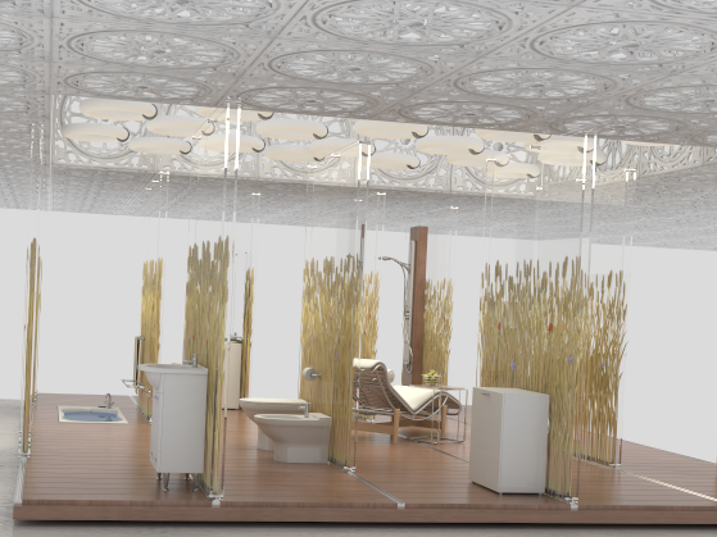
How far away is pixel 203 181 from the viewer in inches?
326

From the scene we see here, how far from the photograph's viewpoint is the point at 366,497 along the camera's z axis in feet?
25.3

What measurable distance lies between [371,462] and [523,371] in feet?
5.37

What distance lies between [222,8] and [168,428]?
297cm

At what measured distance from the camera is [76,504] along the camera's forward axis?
701cm

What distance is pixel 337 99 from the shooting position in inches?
328

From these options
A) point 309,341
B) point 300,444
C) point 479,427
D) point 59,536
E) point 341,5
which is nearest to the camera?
point 341,5

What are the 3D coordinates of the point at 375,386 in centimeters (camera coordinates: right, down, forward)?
(16, 114, 1101)

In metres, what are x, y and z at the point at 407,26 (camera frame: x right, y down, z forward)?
(0.25, -1.29, 6.17)

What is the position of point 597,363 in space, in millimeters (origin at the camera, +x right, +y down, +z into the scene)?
(2126, 854, 10303)

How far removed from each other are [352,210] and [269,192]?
640 centimetres

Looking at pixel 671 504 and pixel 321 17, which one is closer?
pixel 321 17

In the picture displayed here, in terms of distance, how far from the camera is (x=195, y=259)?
27.9 feet

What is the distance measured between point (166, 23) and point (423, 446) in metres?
5.79

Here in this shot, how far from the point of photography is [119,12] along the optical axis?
6.01 m

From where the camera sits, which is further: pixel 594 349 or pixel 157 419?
pixel 594 349

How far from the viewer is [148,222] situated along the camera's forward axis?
12801 millimetres

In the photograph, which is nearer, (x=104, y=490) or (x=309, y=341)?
(x=104, y=490)

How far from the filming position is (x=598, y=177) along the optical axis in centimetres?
1051

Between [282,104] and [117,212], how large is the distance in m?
11.8

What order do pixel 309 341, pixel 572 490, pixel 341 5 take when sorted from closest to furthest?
1. pixel 341 5
2. pixel 572 490
3. pixel 309 341

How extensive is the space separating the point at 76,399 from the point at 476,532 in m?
7.69

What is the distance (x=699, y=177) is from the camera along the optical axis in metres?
12.0
